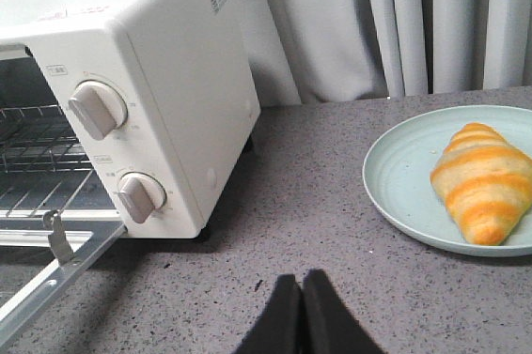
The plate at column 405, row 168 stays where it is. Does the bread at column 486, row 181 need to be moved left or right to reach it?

Left.

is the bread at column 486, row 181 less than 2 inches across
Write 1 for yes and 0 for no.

0

